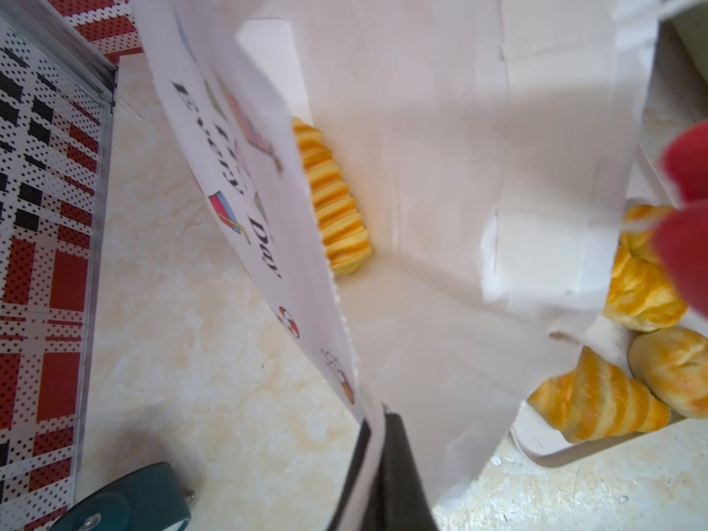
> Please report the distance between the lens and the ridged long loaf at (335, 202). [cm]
27.8 cm
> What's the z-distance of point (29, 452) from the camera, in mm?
341 mm
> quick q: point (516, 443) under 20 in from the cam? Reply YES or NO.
YES
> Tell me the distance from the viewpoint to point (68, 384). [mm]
387 mm
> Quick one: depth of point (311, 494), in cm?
30.1 cm
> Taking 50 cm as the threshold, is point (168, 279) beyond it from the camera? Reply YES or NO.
NO
